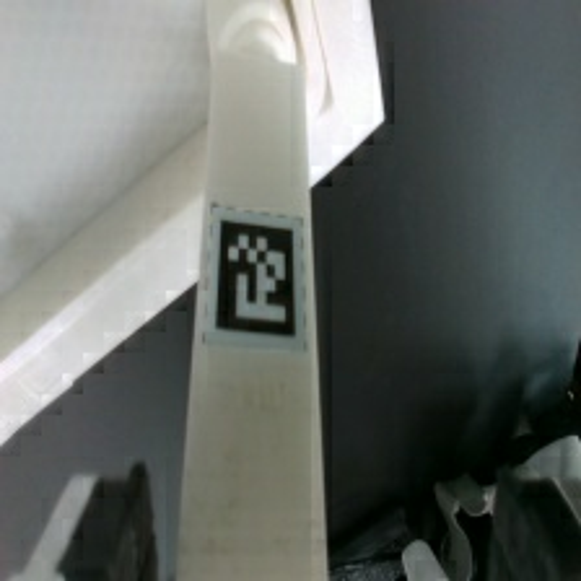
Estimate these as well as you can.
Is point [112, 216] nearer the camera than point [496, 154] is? Yes
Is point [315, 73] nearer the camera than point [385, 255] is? Yes
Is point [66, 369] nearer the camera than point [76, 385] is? Yes
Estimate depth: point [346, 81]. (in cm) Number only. 17.4
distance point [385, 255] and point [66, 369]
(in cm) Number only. 19.6
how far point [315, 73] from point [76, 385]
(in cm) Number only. 19.1
